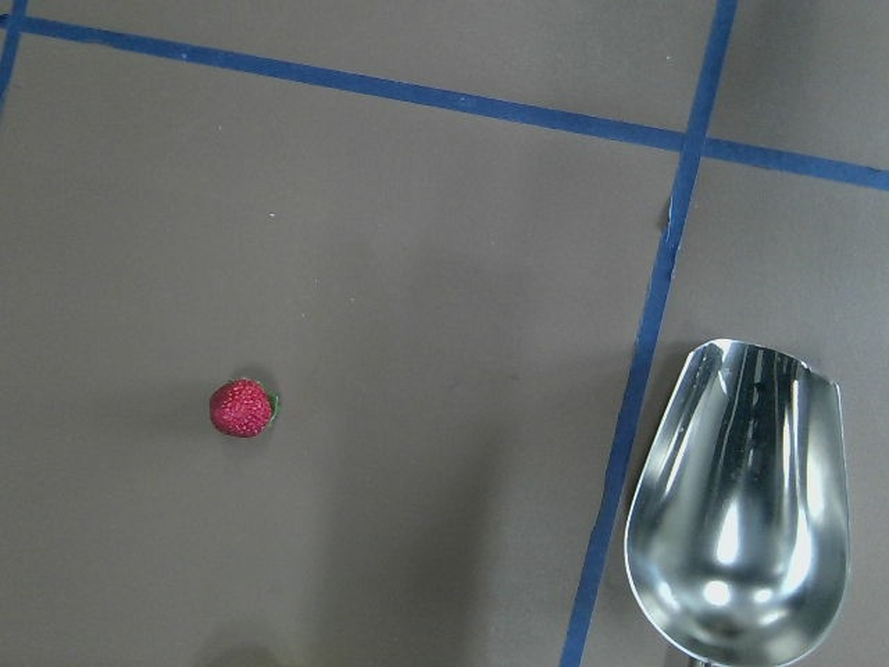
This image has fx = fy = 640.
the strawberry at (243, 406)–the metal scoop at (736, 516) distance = 253 mm.
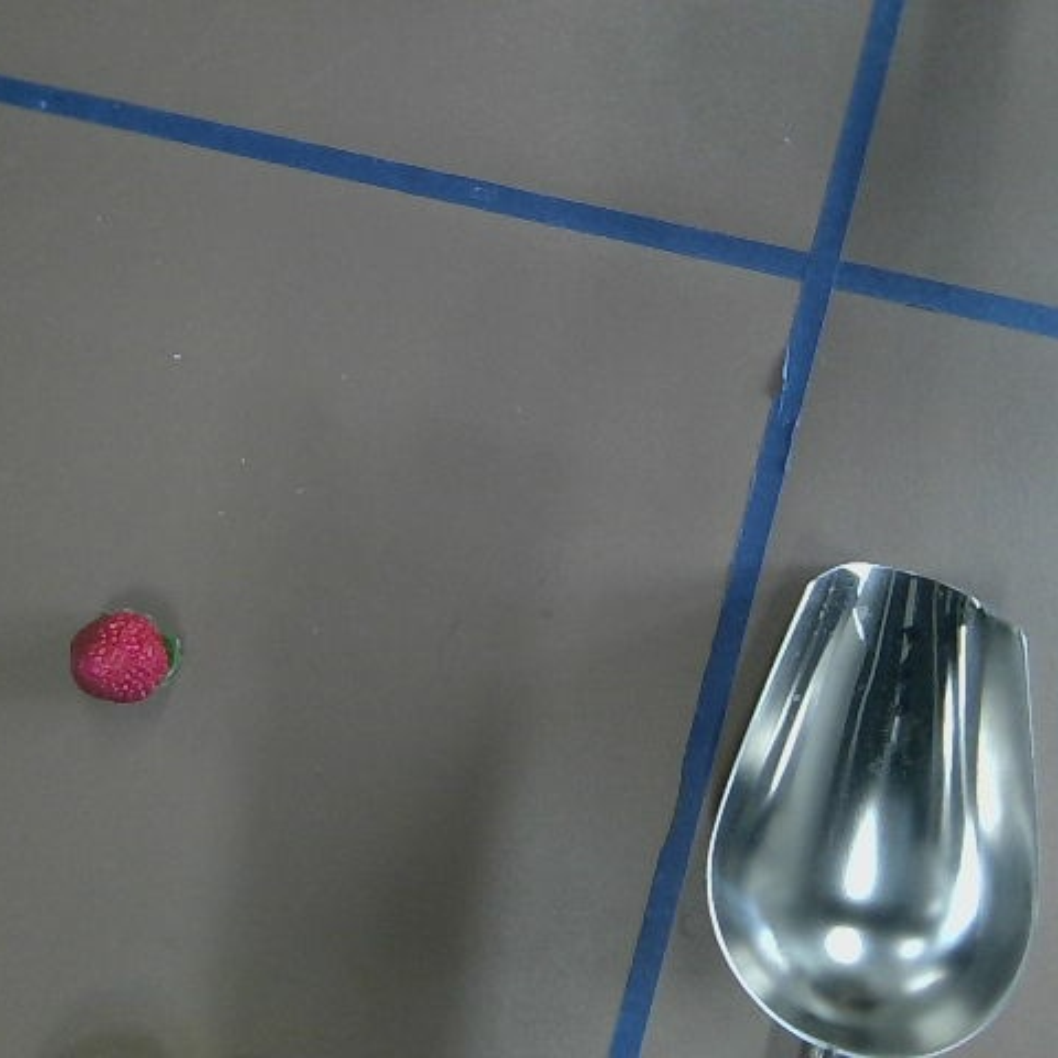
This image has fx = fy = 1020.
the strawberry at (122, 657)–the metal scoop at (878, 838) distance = 255 mm.
